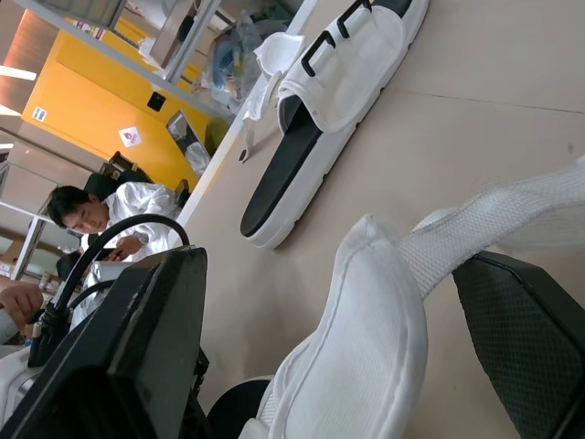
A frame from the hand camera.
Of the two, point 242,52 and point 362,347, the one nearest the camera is point 362,347.
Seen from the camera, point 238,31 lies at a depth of 40.0 inches.
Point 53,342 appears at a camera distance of 7.0 inches.
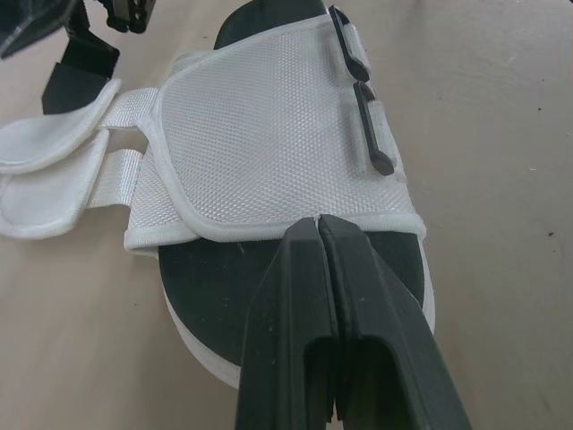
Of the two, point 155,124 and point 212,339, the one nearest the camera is point 212,339.
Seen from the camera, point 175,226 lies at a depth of 4.7 inches.
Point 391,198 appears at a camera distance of 4.3 inches.
